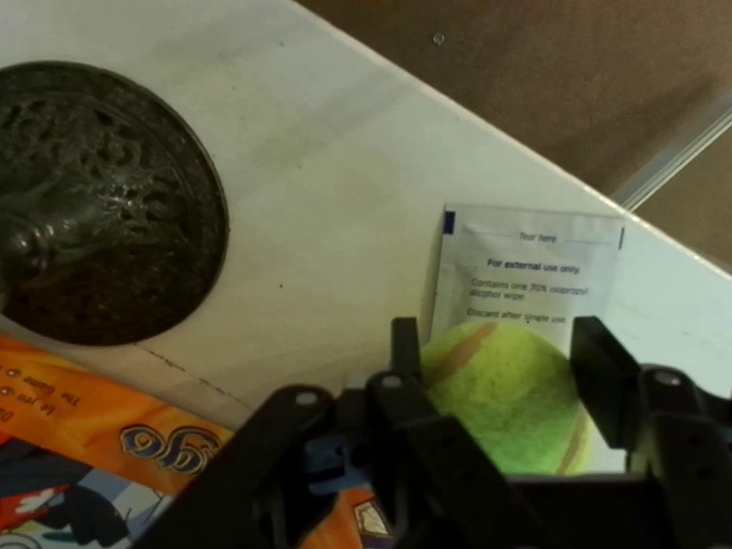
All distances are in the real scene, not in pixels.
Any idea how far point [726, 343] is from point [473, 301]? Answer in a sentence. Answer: In the real scene, point [726, 343] and point [473, 301] are separated by 10.1 centimetres, point to point.
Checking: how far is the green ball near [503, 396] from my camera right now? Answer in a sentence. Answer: The depth of the green ball near [503, 396] is 14.9 centimetres.
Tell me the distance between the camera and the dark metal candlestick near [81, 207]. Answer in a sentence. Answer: The z-distance from the camera to the dark metal candlestick near [81, 207] is 16.4 centimetres.
